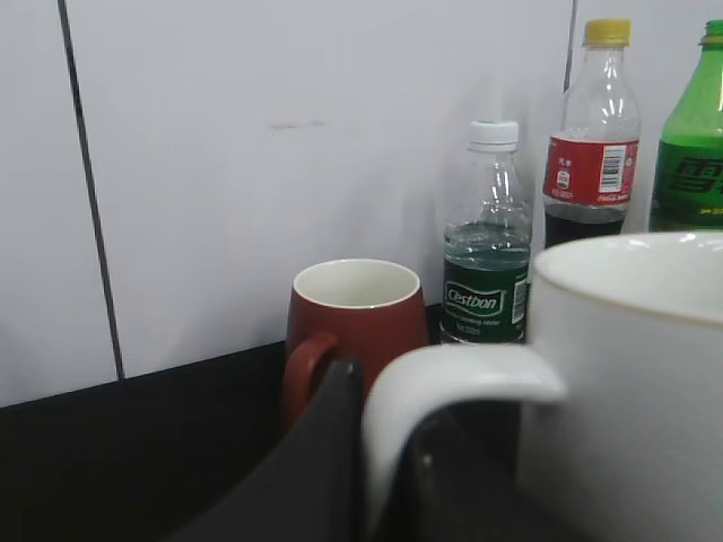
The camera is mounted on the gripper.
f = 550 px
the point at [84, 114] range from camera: 19 centimeters
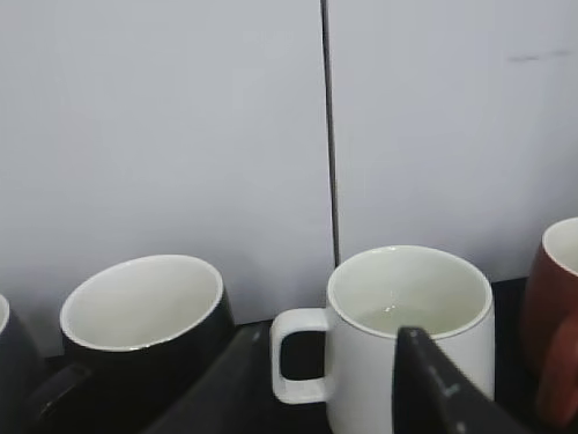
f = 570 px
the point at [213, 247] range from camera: 41 centimeters
